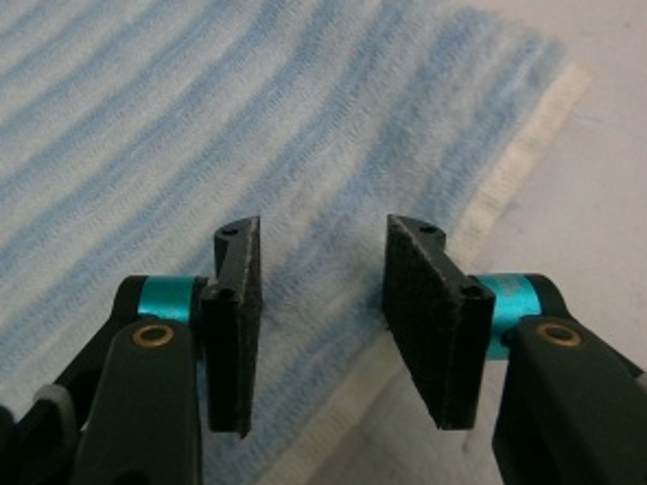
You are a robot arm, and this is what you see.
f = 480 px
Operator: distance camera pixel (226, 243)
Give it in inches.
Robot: 3 inches
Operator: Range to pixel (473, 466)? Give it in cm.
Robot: 10 centimetres
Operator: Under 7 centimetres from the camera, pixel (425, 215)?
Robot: no
